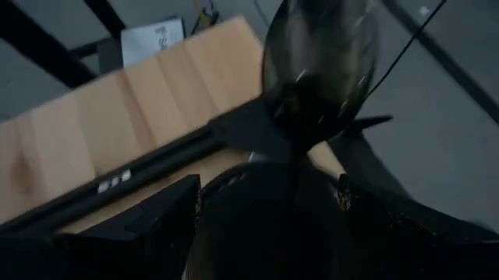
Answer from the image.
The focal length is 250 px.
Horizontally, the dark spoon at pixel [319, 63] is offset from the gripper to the right.
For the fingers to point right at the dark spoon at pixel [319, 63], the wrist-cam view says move up.
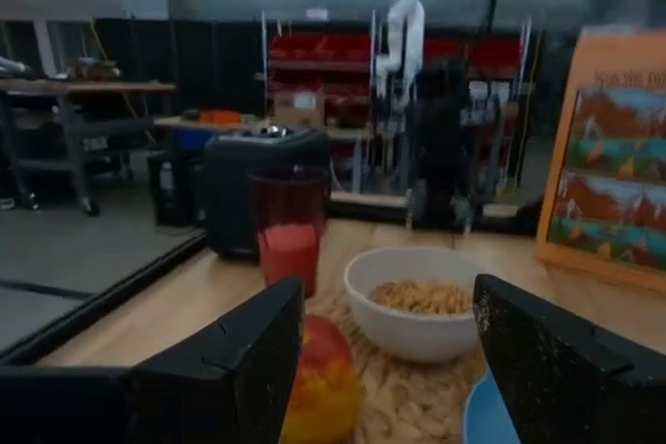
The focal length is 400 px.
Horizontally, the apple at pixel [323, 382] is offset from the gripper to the left.
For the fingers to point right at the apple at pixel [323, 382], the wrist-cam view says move down.
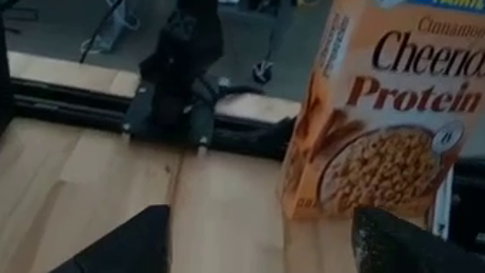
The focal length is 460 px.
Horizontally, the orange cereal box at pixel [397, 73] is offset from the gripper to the right.
